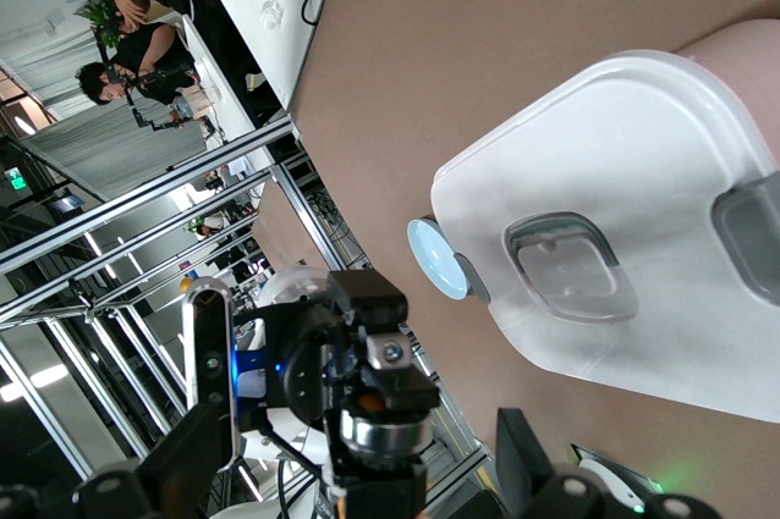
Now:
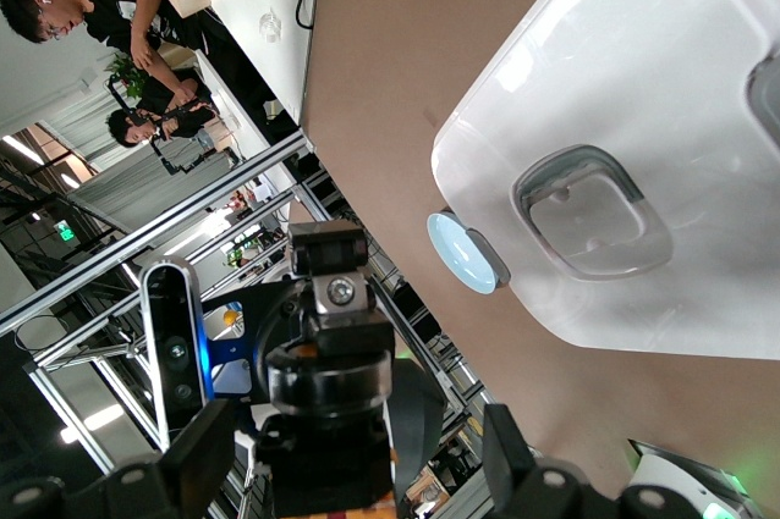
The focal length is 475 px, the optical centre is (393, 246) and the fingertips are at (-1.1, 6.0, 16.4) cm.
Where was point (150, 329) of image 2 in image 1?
[192, 345]
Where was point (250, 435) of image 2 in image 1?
[269, 437]
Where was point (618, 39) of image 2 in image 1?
[615, 143]
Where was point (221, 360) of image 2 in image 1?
[244, 369]
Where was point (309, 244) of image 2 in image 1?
[364, 307]
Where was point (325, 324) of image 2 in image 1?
[380, 377]
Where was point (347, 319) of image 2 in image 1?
[396, 373]
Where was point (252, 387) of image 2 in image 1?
[267, 393]
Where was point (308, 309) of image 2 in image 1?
[362, 360]
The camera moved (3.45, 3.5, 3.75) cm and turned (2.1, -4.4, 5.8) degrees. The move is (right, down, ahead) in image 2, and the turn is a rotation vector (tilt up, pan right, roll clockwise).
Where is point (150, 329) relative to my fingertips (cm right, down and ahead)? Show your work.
Same point in image 1: (192, 345)
Lens distortion: small
Without the rotation = (192, 345) rotated by (-2.1, 4.4, -5.8) degrees = (244, 378)
Parallax in x = 244 - 150 = 94 px
Pixels from centre = 244 - 393 = -149 px
Depth = (focal length * move right - pixels from centre * move ahead) / parallax = (475 * 3.45 - (-149) * 3.75) / 94 = (1638.75 - (-558.75)) / 94 = 2197.5 / 94 = 23.4 cm
Right of the camera = (x - centre x) * depth / focal length = (150 - 393) * 23.4 / 475 = -12.0 cm
Down from the camera = (y - centre y) * depth / focal length = (329 - 246) * 23.4 / 475 = 4.1 cm
From the fingertips = (right, down, depth) - fingertips = (-12.0, 4.1, 23.4) - (-1.1, 6.0, 16.4) = (-10.9, -1.9, 7.0) cm
If I closed now, would that point be between the fingertips? no
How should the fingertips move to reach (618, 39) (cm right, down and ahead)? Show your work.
Same point in image 1: (615, 143)
Lens distortion: small
Without the rotation = (615, 143) rotated by (-2.1, 4.4, -5.8) degrees = (648, 133)
Parallax in y = 133 - 39 = 94 px
Pixels from centre = 133 - 246 = -113 px
Depth = (focal length * move down - pixels from centre * move ahead) / parallax = (475 * 3.5 - (-113) * 3.75) / 94 = (1662.5 - (-423.75)) / 94 = 2086.25 / 94 = 22.2 cm
Right of the camera = (x - centre x) * depth / focal length = (618 - 393) * 22.2 / 475 = 10.5 cm
Down from the camera = (y - centre y) * depth / focal length = (39 - 246) * 22.2 / 475 = -9.7 cm
From the fingertips = (right, down, depth) - fingertips = (10.5, -9.7, 22.2) - (-1.1, 6.0, 16.4) = (11.6, -15.7, 5.8) cm
If I closed now, would that point be between the fingertips? no
